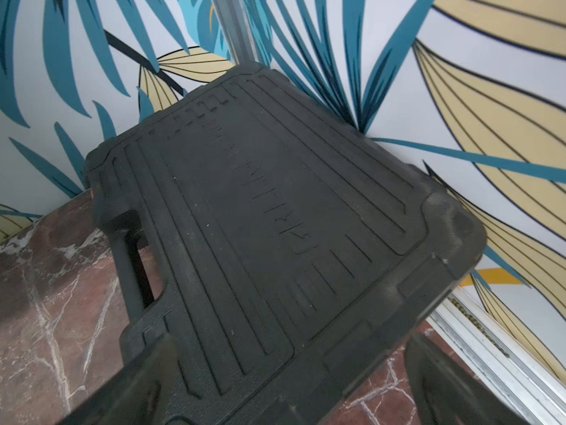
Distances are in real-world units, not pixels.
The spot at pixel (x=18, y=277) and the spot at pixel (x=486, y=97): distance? They're about 0.540 meters apart.
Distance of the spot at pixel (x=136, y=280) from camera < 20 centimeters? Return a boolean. False
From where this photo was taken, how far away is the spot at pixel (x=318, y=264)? 0.181 meters or so.
